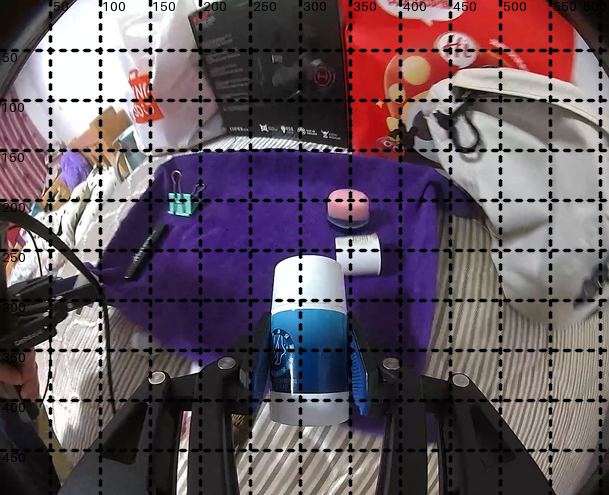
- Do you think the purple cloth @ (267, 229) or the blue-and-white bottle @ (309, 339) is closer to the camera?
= blue-and-white bottle
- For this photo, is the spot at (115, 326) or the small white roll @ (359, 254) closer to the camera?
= small white roll @ (359, 254)
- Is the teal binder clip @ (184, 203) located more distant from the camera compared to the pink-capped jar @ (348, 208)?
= yes
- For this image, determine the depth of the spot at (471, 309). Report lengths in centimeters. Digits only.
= 15
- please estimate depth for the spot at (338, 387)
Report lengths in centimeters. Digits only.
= 9
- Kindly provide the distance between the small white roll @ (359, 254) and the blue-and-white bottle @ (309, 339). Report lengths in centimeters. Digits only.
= 9
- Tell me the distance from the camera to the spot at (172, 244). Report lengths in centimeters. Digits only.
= 23
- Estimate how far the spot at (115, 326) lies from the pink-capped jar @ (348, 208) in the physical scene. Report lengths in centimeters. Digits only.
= 28
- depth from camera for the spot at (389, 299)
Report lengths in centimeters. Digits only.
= 17
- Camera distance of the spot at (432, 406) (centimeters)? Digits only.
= 6
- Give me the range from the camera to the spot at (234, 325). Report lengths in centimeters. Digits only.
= 17
